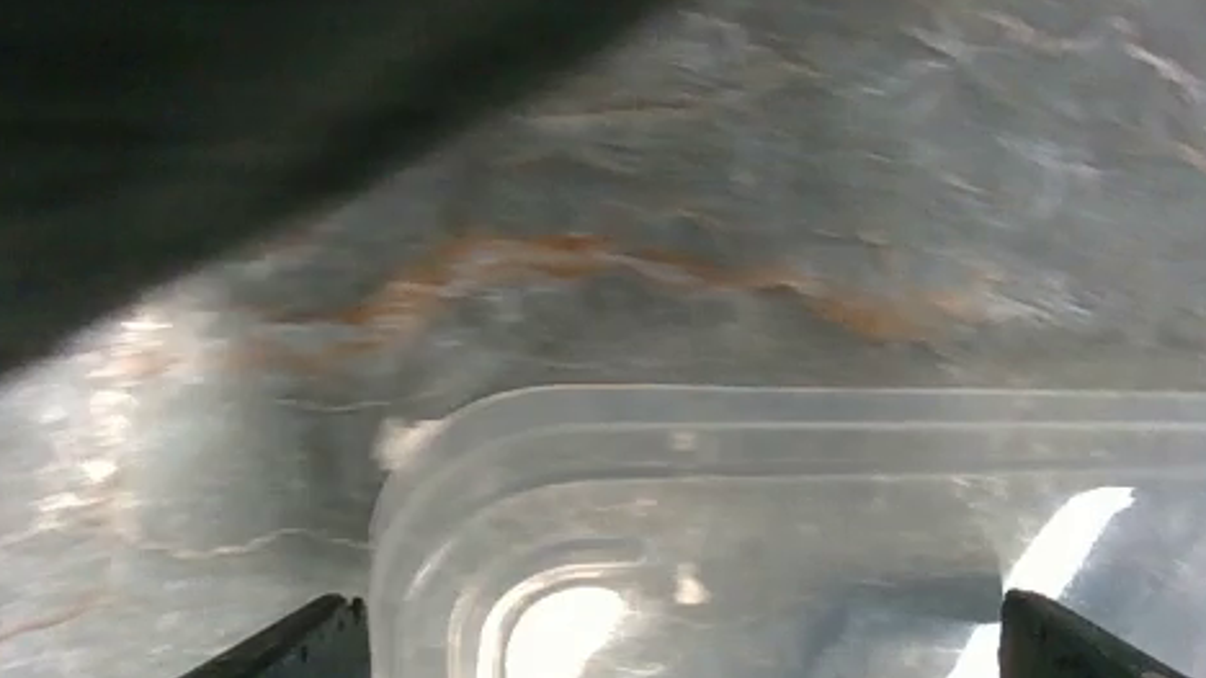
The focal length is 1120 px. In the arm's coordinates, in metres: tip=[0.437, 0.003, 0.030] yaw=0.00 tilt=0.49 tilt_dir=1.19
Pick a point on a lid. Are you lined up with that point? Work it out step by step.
Lid: at (1132, 596)
Spot straight below the gripper: (657, 545)
Error right in the image ≈ 0.081 m
Error up in the image ≈ -0.019 m
Image right, in the arm's axes = (cos(yaw), sin(yaw)) = (cos(0.00), sin(0.00)) = (1.000, 0.000)
Image up, in the arm's axes = (-sin(yaw), cos(yaw)) = (0.000, 1.000)
Move = error right * image right + error up * image up = 0.081 * (1.000, 0.000) + (-0.019) * (0.000, 1.000) = (0.081, -0.019) m
Target = tip + move = (0.437, 0.003) + (0.081, -0.019) = (0.518, -0.016) m
Distance to move = sqrt(0.081^2 + (-0.019)^2) = 0.083 m
Lined up (within 0.02 m)? 0.083 >= 0.02, so no
